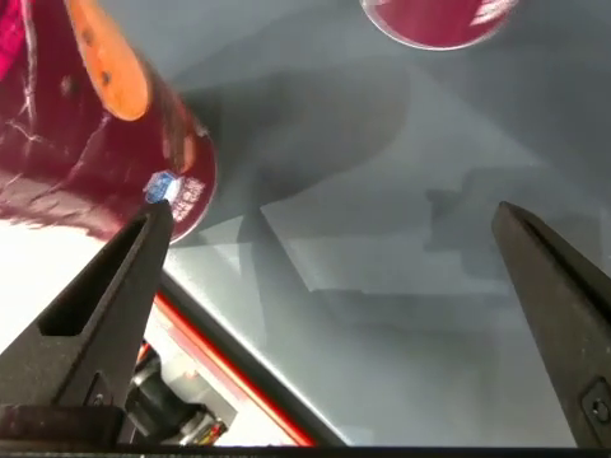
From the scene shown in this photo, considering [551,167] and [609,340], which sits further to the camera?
[551,167]

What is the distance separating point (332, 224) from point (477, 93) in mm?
81

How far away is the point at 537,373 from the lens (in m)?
0.155

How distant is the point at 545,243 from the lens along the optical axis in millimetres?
97

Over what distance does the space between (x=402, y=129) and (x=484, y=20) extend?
4.8 cm

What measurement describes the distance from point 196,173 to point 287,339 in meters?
0.071

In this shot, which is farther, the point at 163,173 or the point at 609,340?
the point at 163,173

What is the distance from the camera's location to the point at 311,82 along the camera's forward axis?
17.9 centimetres

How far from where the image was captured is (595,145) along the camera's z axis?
0.168 metres

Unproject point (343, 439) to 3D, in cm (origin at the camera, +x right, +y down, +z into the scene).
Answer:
(1.3, 7.8, 15.6)

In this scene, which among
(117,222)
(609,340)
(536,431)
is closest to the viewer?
(609,340)

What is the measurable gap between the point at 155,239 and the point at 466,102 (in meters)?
0.135

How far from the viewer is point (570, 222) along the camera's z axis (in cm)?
16.3

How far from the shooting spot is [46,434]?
6.0 cm

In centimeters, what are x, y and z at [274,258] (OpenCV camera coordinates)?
(-1.3, 1.2, 16.7)

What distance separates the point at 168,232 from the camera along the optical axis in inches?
4.65

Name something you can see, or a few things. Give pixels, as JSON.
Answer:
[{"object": "maroon can", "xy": [33, 115]}]

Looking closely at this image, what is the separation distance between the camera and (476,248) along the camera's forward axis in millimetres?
163
